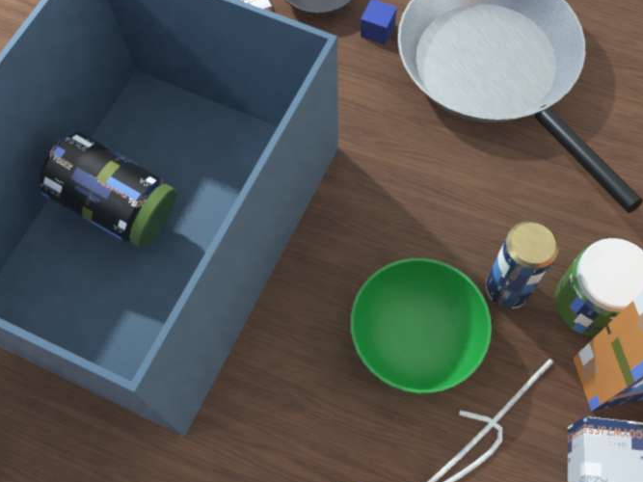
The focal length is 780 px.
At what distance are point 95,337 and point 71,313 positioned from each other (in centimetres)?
4.3

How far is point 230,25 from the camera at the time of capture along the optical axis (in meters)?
0.846

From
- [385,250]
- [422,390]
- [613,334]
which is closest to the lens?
[613,334]

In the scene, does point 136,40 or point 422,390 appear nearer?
point 422,390

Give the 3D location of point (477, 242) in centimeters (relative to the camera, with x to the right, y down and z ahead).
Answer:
(18.8, 0.2, 93.2)

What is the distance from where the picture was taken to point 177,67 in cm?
98.3

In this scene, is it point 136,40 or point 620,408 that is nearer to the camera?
point 620,408

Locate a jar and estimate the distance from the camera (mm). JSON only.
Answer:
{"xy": [106, 189], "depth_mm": 847}

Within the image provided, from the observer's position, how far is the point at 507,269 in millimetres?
809

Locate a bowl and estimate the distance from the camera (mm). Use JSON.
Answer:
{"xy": [420, 326], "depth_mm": 887}

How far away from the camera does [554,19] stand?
40.66 inches

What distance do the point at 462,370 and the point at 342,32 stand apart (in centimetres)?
49.6

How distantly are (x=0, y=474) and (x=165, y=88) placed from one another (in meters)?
0.510

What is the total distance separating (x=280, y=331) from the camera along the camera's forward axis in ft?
2.932

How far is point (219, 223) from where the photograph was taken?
948 millimetres

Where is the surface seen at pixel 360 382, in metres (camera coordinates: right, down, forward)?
(0.043, 0.158, 0.867)

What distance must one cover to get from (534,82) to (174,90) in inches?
18.67

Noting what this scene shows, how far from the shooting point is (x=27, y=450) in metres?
0.847

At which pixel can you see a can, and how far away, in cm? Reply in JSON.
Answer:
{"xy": [522, 264], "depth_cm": 77.9}

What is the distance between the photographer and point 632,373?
2.366ft
